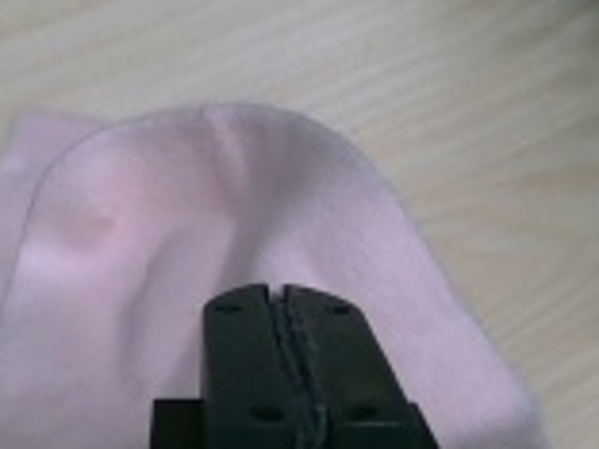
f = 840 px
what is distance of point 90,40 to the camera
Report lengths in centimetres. 26.6 centimeters
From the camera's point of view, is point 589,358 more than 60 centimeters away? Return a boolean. False
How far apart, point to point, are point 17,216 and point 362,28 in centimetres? 12.3 centimeters
